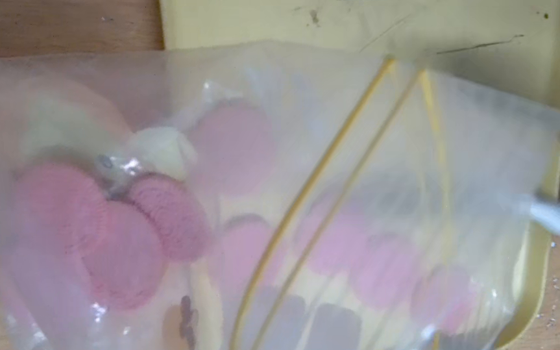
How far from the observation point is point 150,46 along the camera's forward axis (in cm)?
19.7

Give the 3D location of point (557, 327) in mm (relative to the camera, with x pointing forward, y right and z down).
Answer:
(334, 197, 103)

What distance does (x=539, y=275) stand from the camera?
0.994ft

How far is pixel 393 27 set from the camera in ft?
0.77

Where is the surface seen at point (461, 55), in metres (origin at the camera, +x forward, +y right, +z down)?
(0.253, 0.098, -0.061)

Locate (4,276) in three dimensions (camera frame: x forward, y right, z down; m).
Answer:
(0.190, -0.129, 0.045)

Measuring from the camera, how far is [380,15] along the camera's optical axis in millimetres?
232

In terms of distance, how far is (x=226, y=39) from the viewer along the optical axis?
208 millimetres

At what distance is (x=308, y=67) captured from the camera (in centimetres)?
22.6

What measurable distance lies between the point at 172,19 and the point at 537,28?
8.05 inches

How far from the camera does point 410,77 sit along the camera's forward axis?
9.70 inches

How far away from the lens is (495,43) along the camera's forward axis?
0.26 metres

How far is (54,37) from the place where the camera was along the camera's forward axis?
0.18 m
